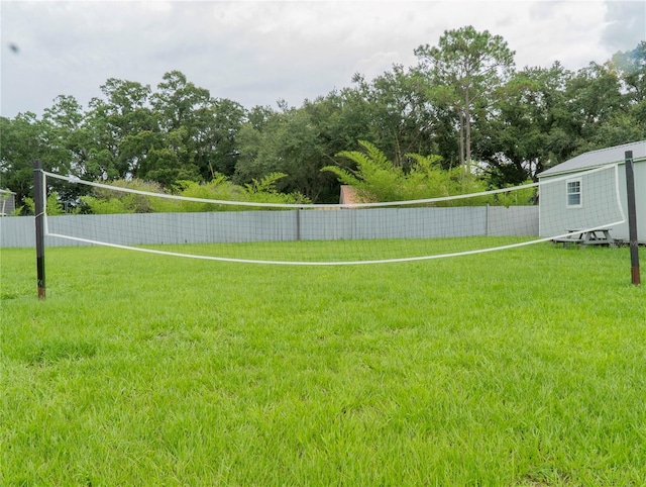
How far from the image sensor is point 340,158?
27.0 m

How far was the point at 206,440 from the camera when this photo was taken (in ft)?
5.33

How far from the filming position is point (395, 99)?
25906 millimetres

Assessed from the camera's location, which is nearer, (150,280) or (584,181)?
(150,280)

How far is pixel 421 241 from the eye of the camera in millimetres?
12125

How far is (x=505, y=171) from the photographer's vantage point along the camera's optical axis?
27.6 meters

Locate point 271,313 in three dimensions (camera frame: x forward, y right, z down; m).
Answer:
(3.68, -0.46, 0.63)

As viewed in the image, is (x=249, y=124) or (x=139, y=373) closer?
(x=139, y=373)

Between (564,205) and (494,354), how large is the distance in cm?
1085

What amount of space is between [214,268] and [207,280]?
1.29m

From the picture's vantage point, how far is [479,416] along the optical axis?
69.7 inches

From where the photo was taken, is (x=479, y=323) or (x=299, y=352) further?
(x=479, y=323)

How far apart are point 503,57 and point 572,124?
5705 millimetres

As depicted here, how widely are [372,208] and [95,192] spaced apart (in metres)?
14.6

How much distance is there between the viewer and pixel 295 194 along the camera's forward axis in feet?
67.0

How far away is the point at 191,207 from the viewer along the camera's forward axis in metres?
15.0

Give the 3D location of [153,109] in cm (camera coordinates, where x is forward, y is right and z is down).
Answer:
(3173, -1298, -1027)

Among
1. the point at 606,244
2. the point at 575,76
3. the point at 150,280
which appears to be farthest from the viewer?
the point at 575,76

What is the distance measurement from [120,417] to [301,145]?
2505cm

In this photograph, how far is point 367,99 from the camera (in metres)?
26.8

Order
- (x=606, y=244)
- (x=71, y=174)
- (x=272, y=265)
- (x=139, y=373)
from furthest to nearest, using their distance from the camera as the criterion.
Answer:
(x=71, y=174) → (x=606, y=244) → (x=272, y=265) → (x=139, y=373)

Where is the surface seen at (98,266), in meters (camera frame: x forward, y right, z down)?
(7.52, -4.09, 0.41)

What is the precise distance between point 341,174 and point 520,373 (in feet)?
42.3
